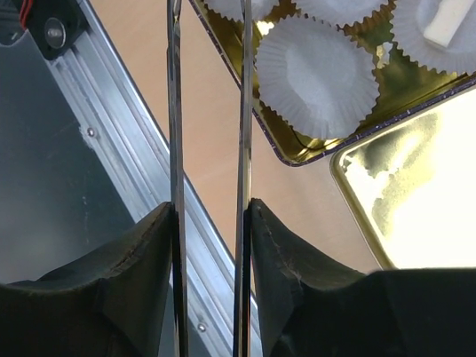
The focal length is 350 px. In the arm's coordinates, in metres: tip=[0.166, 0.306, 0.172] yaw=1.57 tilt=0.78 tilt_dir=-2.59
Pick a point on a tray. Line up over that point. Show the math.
Tray: pixel (411, 88)
Where the gripper would land: (283, 161)
Offset right in the picture ~ 0.071 m
Offset up in the picture ~ 0.046 m
Picture right, in the arm's axes = (cos(yaw), sin(yaw)) = (cos(1.57), sin(1.57)) = (0.001, 1.000)
Picture up, in the arm's axes = (-sin(yaw), cos(yaw)) = (-1.000, 0.001)
Move = offset right * picture right + offset up * picture up = 0.071 * (0.001, 1.000) + 0.046 * (-1.000, 0.001) = (-0.046, 0.071) m
Target = tip + move = (0.166, 0.306) + (-0.046, 0.071) = (0.120, 0.377) m
Length of the move = sqrt((-0.046)**2 + 0.071**2) = 0.085 m
Lined up before the move (within 0.02 m)? 0.085 >= 0.02, so no
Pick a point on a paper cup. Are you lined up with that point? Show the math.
Paper cup: pixel (316, 80)
Where the gripper would land: (283, 161)
Offset right in the picture ~ 0.013 m
Offset up in the picture ~ 0.051 m
Picture right, in the arm's axes = (cos(yaw), sin(yaw)) = (cos(1.57), sin(1.57)) = (0.001, 1.000)
Picture up, in the arm's axes = (-sin(yaw), cos(yaw)) = (-1.000, 0.001)
Move = offset right * picture right + offset up * picture up = 0.013 * (0.001, 1.000) + 0.051 * (-1.000, 0.001) = (-0.051, 0.013) m
Target = tip + move = (0.166, 0.306) + (-0.051, 0.013) = (0.115, 0.319) m
Length of the move = sqrt((-0.051)**2 + 0.013**2) = 0.053 m
Lined up (within 0.02 m)? 0.053 >= 0.02, so no
